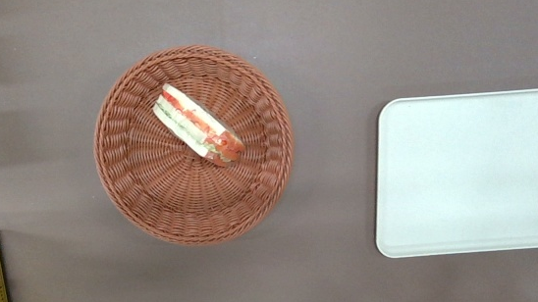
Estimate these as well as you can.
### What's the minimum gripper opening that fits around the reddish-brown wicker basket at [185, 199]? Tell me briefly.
Around 29.0 cm across.

